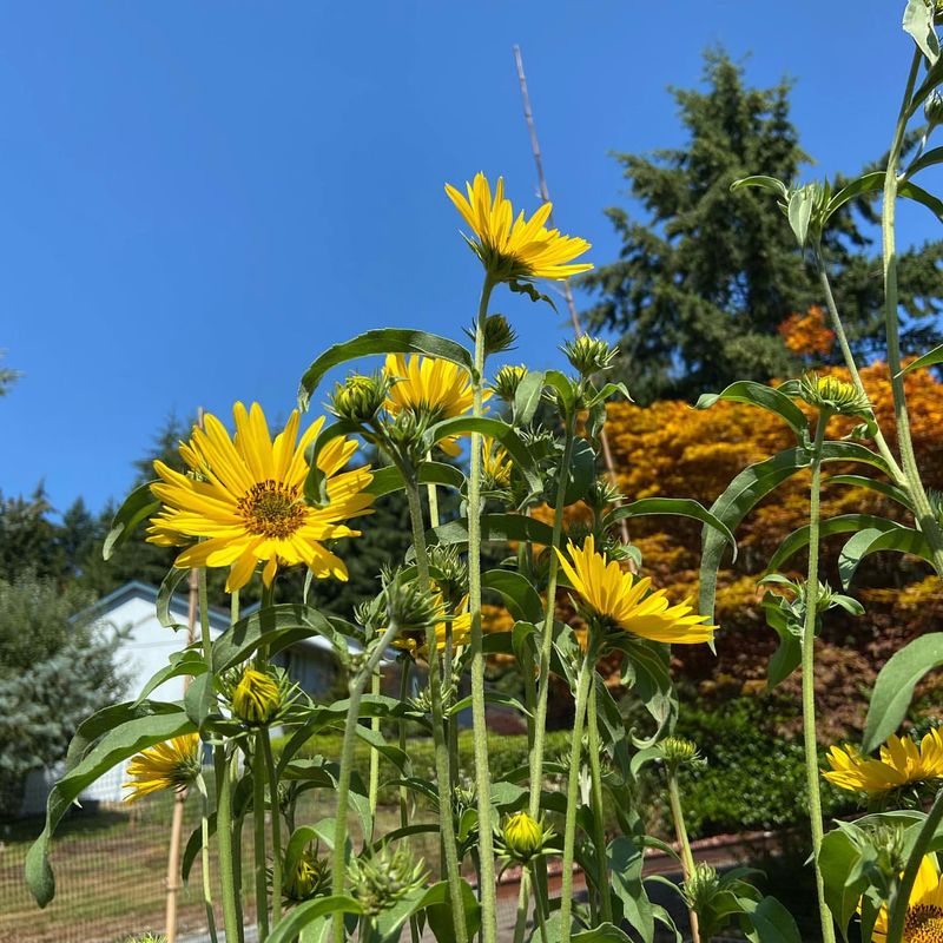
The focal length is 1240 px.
(1) how wide the yellow sunflower at (256,500) is (millimeters)?
Solution: 105 mm.
(2) Depth to the green stem at (551,618), please. Answer in millimeters.
Solution: 588 mm.
(3) Report the depth value at the green leaf at (88,775). Answer in millimeters.
Solution: 574 mm.
(4) Tell me the distance from the viewpoint to the yellow sunflower at (256,500). Answer in millimeters.
Solution: 607 mm.
